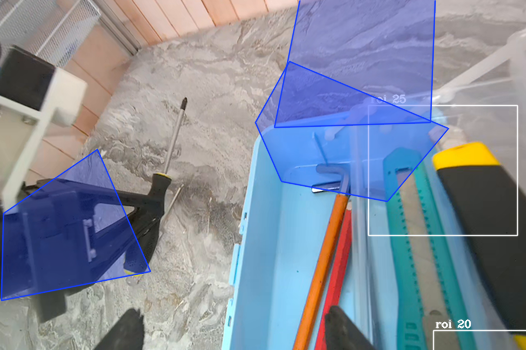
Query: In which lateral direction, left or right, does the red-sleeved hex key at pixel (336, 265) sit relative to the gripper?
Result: right
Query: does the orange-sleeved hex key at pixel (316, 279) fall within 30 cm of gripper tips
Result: yes
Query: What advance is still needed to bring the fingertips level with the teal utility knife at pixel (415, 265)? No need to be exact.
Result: roughly 6 cm
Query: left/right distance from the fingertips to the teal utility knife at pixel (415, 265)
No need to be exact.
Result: 11 cm right
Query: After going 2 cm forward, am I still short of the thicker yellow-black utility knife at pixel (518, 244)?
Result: yes
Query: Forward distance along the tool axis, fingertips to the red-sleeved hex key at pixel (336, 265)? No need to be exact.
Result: roughly 12 cm
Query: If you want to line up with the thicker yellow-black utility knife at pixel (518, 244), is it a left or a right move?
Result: right
